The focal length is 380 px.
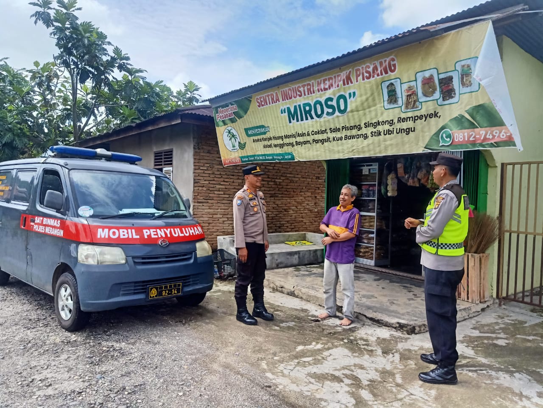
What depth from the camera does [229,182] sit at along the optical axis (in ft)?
30.4

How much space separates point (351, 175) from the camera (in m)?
8.00

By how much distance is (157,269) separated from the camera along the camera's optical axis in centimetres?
428

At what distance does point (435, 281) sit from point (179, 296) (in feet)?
9.35

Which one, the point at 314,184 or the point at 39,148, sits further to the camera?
the point at 39,148

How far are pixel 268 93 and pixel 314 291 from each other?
3.55 metres

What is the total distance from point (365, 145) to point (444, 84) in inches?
50.4

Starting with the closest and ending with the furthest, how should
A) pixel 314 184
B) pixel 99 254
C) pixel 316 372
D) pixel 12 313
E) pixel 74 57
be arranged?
pixel 316 372
pixel 99 254
pixel 12 313
pixel 314 184
pixel 74 57

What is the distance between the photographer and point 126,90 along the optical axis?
15.6 meters

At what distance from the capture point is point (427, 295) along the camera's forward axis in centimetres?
337

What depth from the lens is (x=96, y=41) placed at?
13.7 meters

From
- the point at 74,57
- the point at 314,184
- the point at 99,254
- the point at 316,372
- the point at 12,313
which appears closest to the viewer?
the point at 316,372

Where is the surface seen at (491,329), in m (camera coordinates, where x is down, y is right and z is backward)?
(1.51, 2.65, -4.54)

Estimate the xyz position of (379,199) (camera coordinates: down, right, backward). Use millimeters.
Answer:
(-90, 2197, -7621)

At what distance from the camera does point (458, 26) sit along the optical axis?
4250mm

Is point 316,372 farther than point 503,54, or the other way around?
point 503,54

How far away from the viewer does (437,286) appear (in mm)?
3287

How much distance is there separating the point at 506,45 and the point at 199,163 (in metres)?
6.22

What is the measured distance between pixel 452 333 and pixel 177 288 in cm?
295

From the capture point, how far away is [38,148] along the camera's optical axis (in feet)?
49.5

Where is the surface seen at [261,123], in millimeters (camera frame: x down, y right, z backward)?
(-1517, -179, -7059)

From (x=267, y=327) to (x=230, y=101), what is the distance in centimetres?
472

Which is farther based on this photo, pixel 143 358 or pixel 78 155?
pixel 78 155
